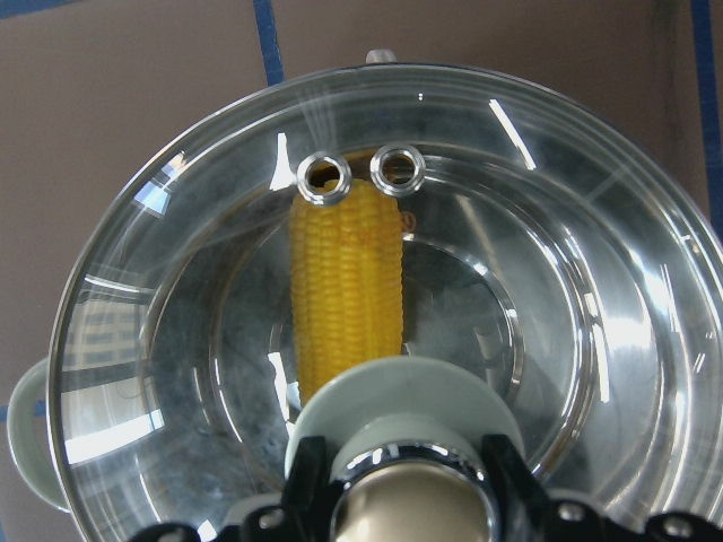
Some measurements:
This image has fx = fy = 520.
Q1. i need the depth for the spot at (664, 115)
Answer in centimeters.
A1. 29.5 cm

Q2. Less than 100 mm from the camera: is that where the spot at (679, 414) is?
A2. no

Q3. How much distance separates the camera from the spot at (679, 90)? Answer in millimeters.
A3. 293 mm

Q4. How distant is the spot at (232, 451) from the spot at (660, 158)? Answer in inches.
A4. 11.0 in

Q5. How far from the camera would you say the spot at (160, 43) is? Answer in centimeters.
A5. 29.4 cm

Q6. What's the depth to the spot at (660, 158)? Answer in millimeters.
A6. 298 mm

